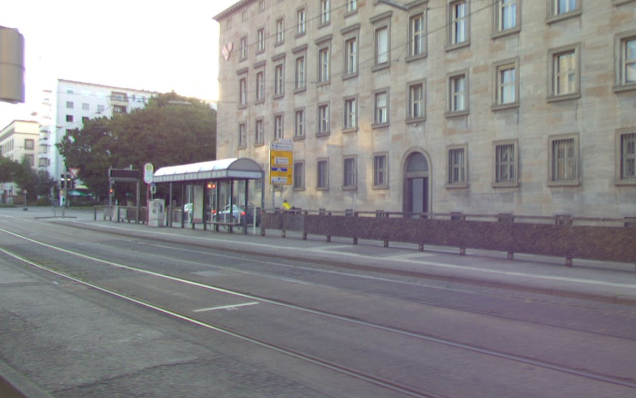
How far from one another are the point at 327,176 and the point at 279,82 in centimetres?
1161

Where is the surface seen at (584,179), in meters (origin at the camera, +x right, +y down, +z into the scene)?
(12.47, -0.87, 24.61)

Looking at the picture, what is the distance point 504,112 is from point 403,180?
8517 mm

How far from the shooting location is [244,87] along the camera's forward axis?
5382 centimetres

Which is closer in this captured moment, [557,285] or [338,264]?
[557,285]

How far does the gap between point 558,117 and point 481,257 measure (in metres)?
15.4

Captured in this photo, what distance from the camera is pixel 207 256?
53.4 feet

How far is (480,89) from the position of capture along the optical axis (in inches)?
1162

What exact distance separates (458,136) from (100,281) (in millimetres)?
24164

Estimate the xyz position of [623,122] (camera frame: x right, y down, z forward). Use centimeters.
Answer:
(1357, -330, 2314)

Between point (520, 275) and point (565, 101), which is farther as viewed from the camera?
point (565, 101)

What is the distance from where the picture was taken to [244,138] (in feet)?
177

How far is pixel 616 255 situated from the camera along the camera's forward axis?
10.4 m

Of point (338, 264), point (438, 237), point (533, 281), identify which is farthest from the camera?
point (438, 237)

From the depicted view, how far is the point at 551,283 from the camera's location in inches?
364

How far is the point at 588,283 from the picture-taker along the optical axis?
360 inches

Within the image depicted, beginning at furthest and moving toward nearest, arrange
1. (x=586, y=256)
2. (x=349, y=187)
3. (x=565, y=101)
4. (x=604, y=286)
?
(x=349, y=187) > (x=565, y=101) > (x=586, y=256) > (x=604, y=286)

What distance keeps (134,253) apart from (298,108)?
29.0 m

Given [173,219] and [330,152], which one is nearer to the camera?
[173,219]

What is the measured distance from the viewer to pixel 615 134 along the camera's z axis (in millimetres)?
23434

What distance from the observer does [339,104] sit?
40165 millimetres

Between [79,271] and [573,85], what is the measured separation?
75.7 ft

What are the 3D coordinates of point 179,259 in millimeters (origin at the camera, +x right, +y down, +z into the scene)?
(-3751, 1593, 15154)
